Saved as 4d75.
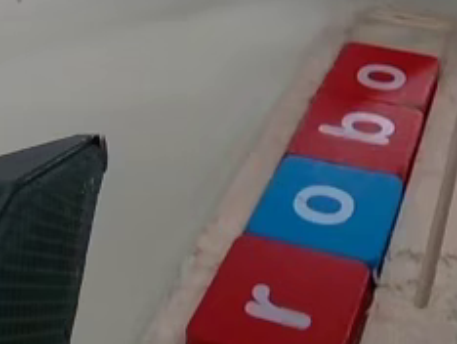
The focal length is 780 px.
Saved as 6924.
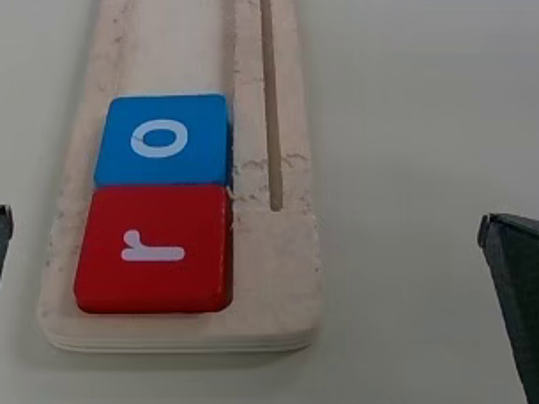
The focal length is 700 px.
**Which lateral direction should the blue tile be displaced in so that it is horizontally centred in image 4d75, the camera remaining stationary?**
left

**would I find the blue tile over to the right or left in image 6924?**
left

